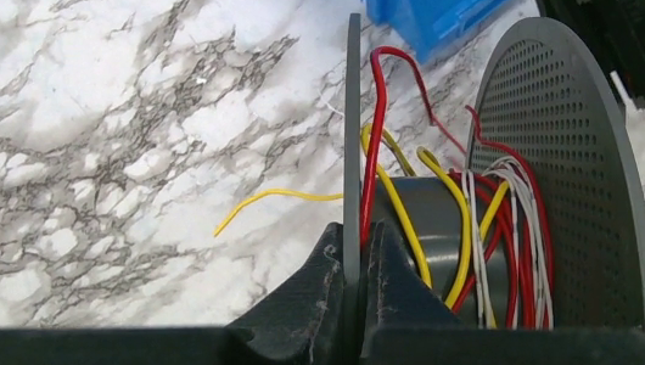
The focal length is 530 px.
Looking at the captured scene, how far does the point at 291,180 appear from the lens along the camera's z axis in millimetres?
447

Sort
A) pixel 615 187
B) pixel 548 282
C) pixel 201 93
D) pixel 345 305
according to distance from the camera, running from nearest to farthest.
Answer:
pixel 345 305, pixel 615 187, pixel 548 282, pixel 201 93

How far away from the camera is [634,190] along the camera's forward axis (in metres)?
0.11

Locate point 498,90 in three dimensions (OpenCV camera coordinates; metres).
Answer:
(0.073, -0.038, 0.209)

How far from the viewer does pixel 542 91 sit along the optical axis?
0.16 m

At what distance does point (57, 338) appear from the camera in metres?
0.04

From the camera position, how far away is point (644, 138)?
0.43 meters

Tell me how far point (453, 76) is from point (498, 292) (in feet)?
1.07

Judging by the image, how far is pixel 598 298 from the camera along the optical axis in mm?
126

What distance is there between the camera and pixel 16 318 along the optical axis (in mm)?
445

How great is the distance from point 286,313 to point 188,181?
15.14 inches

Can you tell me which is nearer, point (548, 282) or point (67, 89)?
point (548, 282)

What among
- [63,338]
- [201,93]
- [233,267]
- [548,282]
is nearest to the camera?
[63,338]

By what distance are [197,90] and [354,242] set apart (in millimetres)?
382

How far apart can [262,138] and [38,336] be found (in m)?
0.42

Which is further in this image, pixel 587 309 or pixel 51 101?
pixel 51 101

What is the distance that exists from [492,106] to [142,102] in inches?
13.42

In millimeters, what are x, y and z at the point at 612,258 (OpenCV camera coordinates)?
(69, 18, 119)

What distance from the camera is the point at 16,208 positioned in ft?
1.52

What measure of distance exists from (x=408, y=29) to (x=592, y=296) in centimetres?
32.9

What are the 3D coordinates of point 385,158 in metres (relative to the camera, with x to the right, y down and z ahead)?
(0.054, -0.020, 0.442)

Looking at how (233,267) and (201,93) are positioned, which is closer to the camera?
(233,267)

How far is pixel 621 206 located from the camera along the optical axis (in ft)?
0.38
